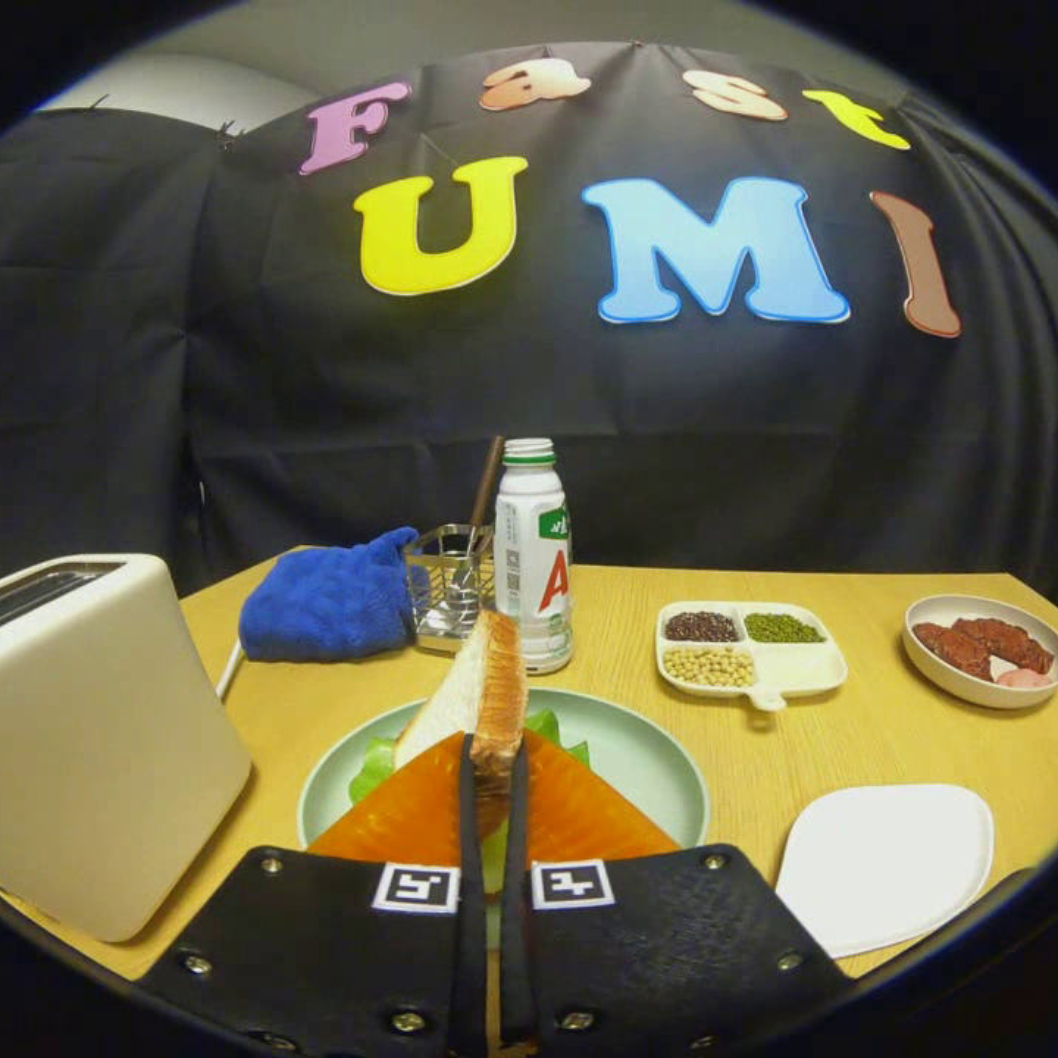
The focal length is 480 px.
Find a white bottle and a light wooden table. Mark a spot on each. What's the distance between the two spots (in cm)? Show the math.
White bottle: at (532, 551), depth ~ 35.7 cm
Light wooden table: at (866, 735), depth ~ 23.6 cm
Gap across the image ~ 27.3 cm
Depth gap = 35.7 - 23.6 = 12.1 cm
Straight-line distance = sqrt(gap across the image**2 + depth gap**2) = sqrt(27.3**2 + 12.1**2) = 29.9 cm
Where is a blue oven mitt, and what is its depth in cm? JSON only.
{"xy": [329, 600], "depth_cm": 42.1}
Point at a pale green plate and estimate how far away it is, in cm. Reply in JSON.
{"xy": [638, 750], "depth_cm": 24.8}
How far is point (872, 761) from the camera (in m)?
0.209
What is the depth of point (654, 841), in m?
0.078
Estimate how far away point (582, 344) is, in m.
0.600
